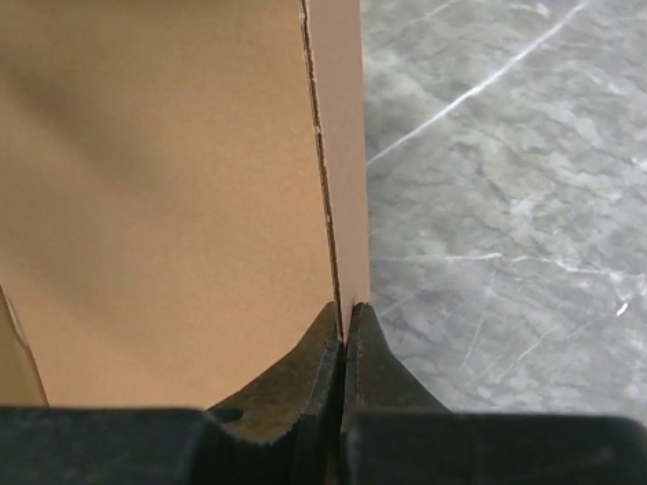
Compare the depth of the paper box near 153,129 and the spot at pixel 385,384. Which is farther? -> The paper box near 153,129.
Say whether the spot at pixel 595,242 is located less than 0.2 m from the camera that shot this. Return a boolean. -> False
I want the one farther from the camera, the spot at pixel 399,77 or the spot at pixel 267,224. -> I'd go with the spot at pixel 399,77.
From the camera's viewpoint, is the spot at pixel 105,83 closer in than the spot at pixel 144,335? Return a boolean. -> True
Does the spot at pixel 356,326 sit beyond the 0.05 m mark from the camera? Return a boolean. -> True
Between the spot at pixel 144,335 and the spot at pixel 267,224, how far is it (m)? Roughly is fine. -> Somewhere around 0.08 m.
